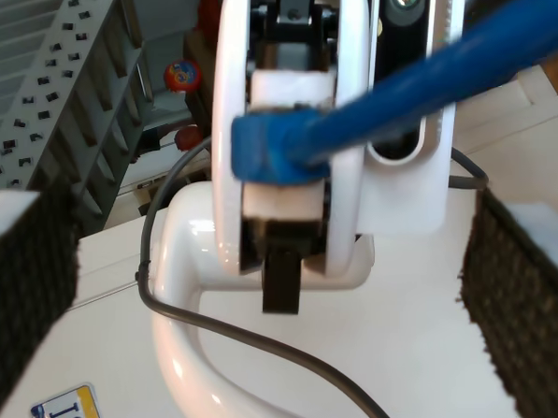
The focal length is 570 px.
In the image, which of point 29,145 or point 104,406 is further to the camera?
point 29,145

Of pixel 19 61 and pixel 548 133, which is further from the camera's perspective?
pixel 19 61

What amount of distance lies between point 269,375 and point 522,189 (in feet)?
3.236

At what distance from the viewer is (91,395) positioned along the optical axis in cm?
150.2

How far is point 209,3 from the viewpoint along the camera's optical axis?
3454mm

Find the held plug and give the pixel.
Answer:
[269,150]

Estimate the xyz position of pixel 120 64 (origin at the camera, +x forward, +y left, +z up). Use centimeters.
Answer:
(402.2, 111.4, 101.1)

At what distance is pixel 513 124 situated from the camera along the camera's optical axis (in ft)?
6.303

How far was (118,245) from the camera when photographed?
5.362ft

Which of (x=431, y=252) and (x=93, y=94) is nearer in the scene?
(x=431, y=252)

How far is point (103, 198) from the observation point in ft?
14.850

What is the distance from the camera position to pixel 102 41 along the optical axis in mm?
3553

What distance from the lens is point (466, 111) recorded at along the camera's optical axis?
1.927m

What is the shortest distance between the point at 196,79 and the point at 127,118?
83.5 cm

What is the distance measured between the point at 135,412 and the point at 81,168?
9.256 feet

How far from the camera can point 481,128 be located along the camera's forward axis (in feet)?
6.257

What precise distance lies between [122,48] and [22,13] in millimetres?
675

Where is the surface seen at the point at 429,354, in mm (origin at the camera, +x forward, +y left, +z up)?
(1592, -419, -406)
